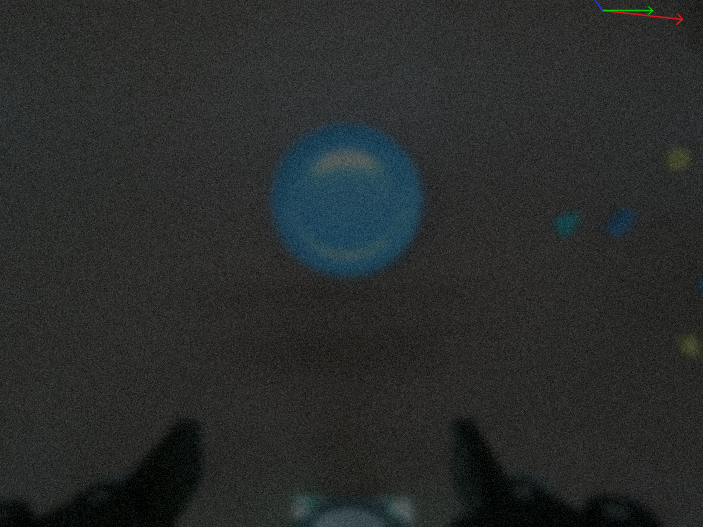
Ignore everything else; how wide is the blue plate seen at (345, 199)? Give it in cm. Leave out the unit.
19.7
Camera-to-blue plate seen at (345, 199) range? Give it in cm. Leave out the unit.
57.2
